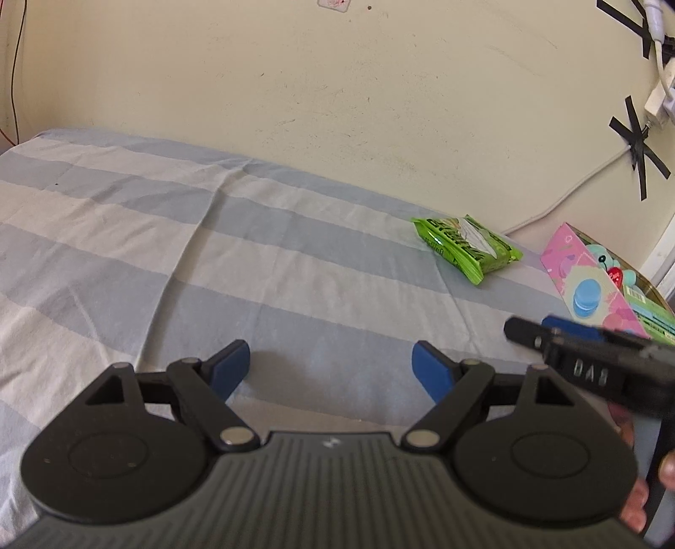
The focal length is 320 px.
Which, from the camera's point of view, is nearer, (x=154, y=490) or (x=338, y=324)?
(x=154, y=490)

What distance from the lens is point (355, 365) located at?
0.172m

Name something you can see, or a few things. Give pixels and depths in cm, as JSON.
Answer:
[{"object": "pink box", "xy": [591, 275], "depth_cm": 27.4}]

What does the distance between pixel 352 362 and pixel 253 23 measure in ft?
1.167

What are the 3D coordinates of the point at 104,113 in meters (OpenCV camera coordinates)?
(-0.322, -0.227, 0.322)

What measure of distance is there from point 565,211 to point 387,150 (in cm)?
30.3

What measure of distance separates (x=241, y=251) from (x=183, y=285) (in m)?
0.053

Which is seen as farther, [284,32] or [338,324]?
[284,32]

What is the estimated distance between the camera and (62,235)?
174 millimetres

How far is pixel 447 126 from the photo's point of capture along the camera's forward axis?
332mm

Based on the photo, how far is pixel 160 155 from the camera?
0.309m

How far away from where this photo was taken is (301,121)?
1.123ft

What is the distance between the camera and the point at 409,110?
1.067ft

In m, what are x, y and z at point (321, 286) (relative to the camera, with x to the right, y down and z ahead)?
(-0.005, 0.010, 0.215)

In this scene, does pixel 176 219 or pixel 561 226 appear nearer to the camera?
pixel 176 219

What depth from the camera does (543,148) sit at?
0.330 metres

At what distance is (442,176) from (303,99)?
0.198 m

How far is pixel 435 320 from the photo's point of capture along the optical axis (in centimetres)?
22.0
